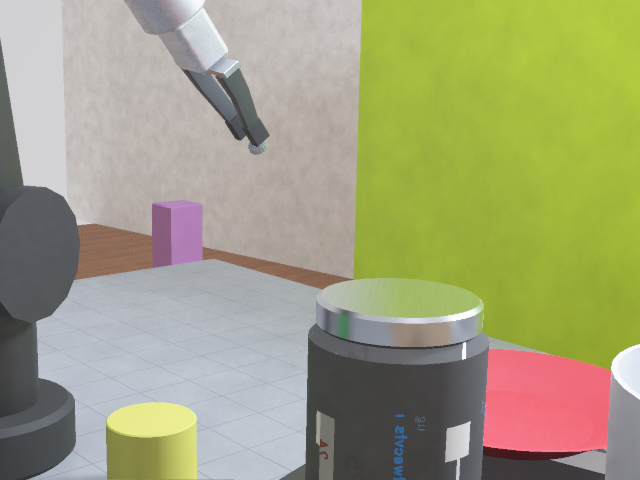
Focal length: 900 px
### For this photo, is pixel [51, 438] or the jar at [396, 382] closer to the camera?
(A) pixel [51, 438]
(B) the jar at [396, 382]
B

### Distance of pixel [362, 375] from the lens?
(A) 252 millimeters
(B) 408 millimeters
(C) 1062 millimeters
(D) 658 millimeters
B

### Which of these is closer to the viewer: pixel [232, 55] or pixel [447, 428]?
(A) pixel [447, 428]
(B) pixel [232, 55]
A

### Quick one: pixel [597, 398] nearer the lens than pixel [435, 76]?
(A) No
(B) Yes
B

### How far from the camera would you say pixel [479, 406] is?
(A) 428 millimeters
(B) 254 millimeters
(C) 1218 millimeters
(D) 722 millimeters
A

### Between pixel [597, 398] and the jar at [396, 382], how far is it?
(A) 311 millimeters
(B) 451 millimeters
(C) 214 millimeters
A

